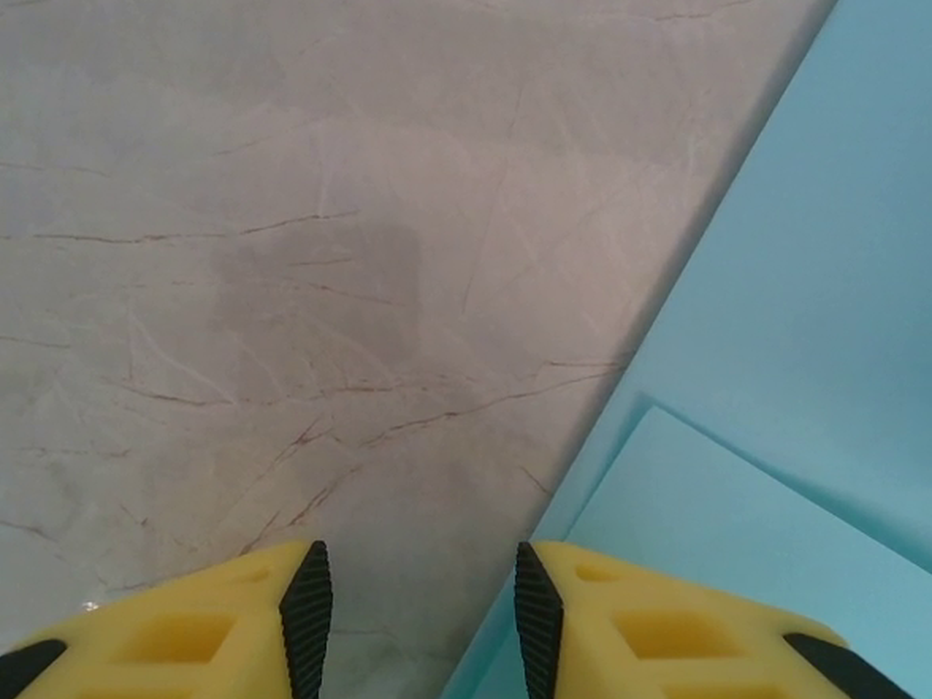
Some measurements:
What is the lateral distance, with direction, from the gripper tips to the paper at pixel 805,273?
right by 6.4 cm

I'm the arm. In my wrist camera, how far is the paper at pixel 805,273 above or below where I'm pointing?
up by 3.7 cm

